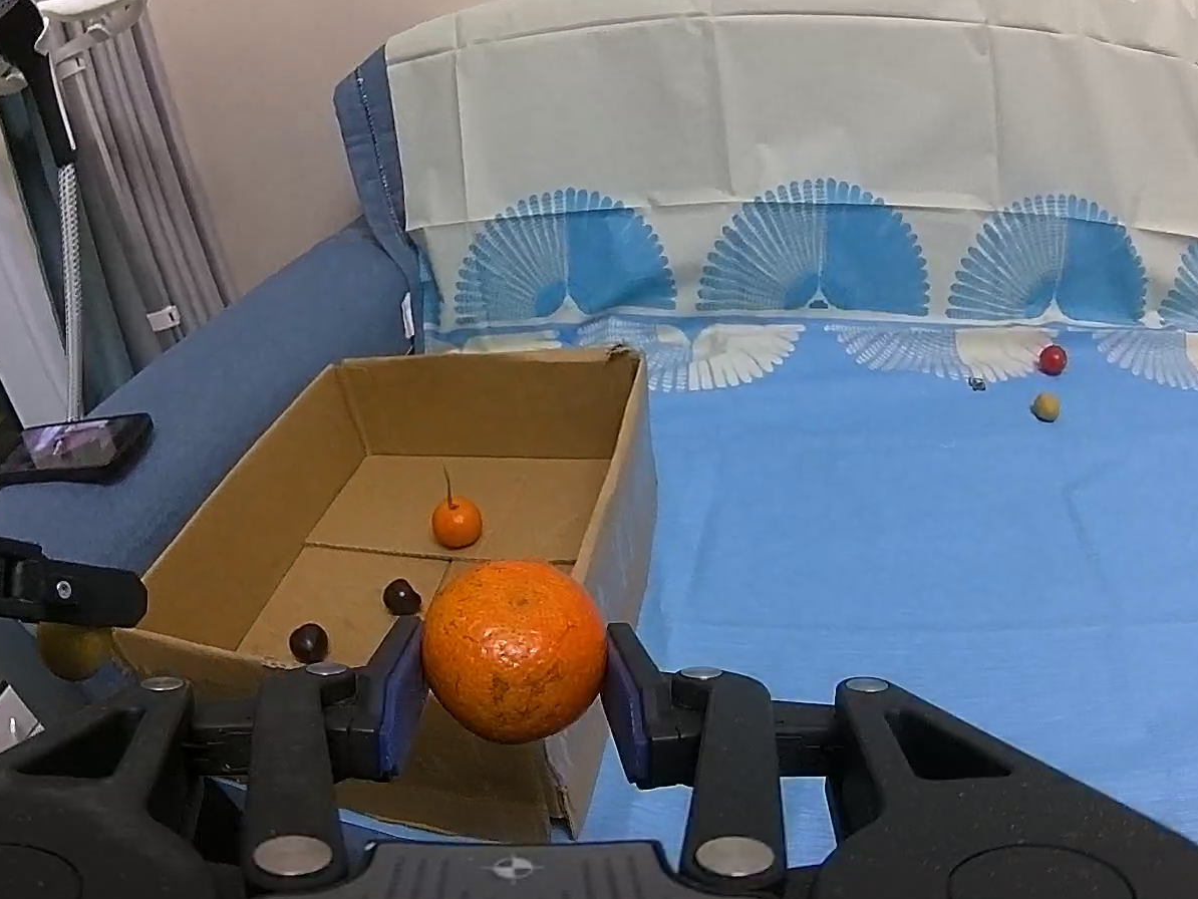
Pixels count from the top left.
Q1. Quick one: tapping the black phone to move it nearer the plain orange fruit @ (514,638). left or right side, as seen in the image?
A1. left

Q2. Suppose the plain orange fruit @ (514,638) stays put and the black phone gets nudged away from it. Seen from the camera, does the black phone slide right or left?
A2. left

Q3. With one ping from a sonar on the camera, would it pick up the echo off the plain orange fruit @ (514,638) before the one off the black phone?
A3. yes

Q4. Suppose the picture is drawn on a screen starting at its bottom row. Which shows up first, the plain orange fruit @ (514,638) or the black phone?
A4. the plain orange fruit

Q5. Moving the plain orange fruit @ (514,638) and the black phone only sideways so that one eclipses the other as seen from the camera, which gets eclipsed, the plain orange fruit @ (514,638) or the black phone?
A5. the black phone

